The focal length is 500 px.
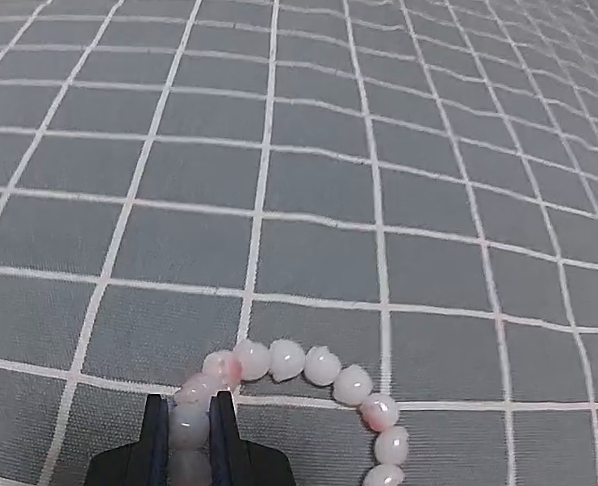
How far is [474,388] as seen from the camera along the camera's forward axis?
0.17m

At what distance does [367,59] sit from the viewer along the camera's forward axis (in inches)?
11.33

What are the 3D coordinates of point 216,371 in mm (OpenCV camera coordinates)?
(-24, 38, 141)

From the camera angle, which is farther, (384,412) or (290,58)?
(290,58)

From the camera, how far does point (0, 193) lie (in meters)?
0.17

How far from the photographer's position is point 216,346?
15.4cm

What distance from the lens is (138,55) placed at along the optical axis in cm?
24.3

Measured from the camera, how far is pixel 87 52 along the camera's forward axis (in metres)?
0.24

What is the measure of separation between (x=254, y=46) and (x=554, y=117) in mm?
210

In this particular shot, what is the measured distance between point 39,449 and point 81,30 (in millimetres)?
234

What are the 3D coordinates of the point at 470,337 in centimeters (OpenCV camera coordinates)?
(6.6, 3.4, 17.9)

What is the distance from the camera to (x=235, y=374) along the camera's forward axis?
0.14m

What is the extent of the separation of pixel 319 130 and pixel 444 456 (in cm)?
15.2

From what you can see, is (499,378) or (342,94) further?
(342,94)

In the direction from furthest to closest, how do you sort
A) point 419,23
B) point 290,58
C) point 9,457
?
point 419,23 > point 290,58 > point 9,457

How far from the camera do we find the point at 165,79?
233mm

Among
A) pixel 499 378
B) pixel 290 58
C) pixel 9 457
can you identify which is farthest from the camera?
pixel 290 58

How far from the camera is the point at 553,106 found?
32.0cm

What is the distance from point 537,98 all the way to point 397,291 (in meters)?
0.23

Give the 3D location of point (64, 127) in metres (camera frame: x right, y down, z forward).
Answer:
(-0.101, -0.054, 0.199)

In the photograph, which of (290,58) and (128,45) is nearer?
(128,45)

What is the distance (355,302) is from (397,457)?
58 mm

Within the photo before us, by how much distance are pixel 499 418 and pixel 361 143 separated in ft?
0.45
